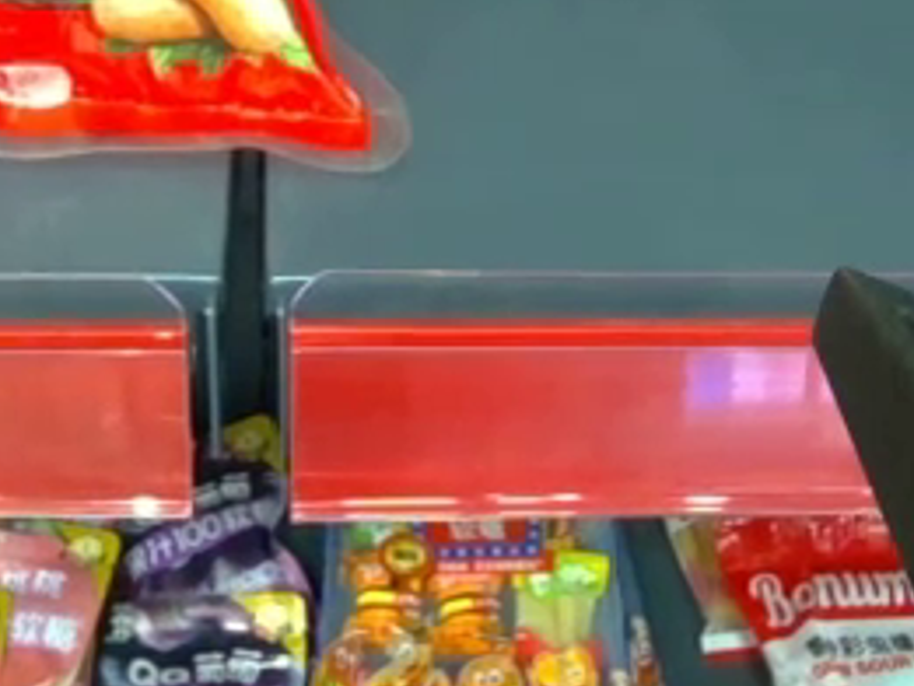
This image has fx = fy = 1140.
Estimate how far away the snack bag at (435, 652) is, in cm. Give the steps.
Actual size: about 15.6 cm
Opposite edges: (323, 640), (632, 675)
Size in pixels = sqrt((632 - 323)^2 + (675 - 640)^2) = 311 px
Distance from the camera = focal length * actual size / size in pixels = 1140 * 15.6 / 311 = 57.2 cm
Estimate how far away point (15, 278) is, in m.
0.229
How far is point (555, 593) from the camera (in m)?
0.590
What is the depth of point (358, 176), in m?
0.245
